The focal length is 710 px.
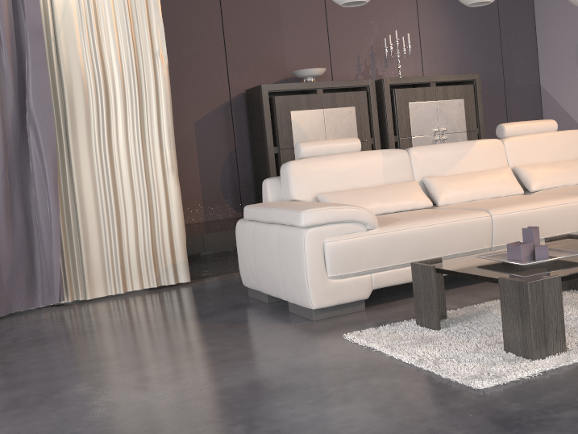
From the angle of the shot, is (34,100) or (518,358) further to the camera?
(34,100)

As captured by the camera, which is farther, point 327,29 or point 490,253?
point 327,29

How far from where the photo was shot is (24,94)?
427 centimetres

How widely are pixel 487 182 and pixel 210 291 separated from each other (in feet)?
6.00

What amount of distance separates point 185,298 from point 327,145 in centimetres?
124

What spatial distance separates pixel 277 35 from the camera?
622 cm

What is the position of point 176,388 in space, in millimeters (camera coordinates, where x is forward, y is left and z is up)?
(2575, 399, -610)

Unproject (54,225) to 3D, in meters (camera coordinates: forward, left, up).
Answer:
(4.24, 1.38, -0.05)

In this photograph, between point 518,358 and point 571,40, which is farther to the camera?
point 571,40

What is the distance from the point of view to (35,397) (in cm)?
265

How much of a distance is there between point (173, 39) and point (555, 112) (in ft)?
13.2

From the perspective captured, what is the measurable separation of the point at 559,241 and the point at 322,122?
3.03 metres

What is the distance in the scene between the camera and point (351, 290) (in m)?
3.40

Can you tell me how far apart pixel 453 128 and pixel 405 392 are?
15.1ft

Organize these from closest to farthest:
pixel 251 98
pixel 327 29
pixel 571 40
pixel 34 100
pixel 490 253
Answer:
pixel 490 253 < pixel 34 100 < pixel 251 98 < pixel 327 29 < pixel 571 40

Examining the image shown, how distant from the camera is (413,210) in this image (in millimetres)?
4063

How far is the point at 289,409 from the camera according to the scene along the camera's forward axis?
2244mm

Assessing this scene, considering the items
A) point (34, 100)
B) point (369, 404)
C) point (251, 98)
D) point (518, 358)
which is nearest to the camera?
point (369, 404)

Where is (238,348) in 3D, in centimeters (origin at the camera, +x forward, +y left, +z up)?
(303, 21, -55)

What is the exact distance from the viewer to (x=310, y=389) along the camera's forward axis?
2411mm

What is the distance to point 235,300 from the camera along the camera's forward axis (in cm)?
406

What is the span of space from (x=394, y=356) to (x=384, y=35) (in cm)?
462

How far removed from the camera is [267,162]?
19.2 ft
